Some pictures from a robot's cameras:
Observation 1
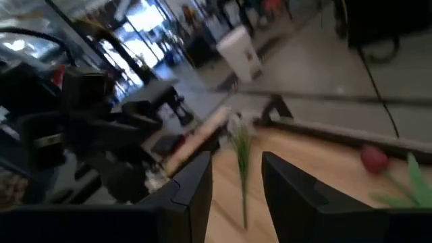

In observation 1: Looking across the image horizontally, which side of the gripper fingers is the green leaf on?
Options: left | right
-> right
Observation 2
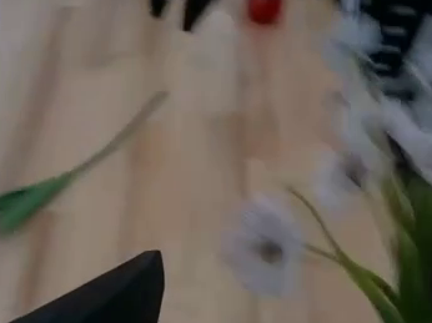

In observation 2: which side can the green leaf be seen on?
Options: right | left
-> left
